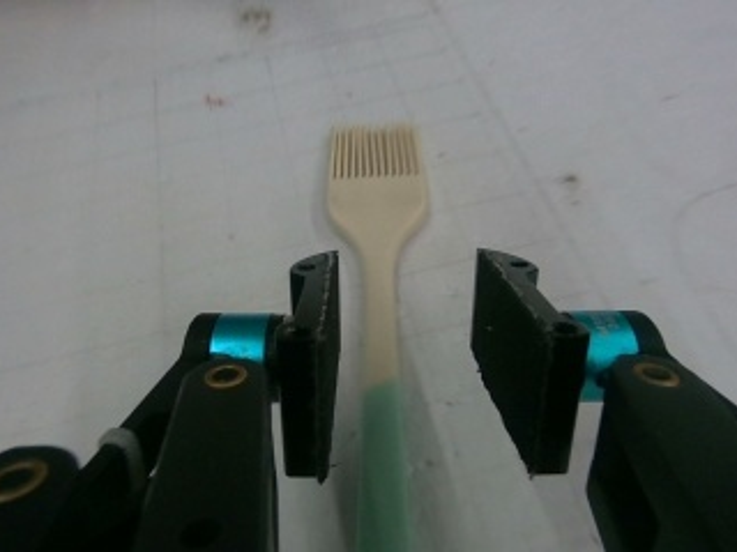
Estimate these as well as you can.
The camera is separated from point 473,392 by 13.1 cm.
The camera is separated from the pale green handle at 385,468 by 12.2 cm.
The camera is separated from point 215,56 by 21.1 cm.
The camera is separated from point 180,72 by 20.7 cm.
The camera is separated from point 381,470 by 12.1 cm.
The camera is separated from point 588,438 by 10.7 cm.
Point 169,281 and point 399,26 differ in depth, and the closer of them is point 169,281.
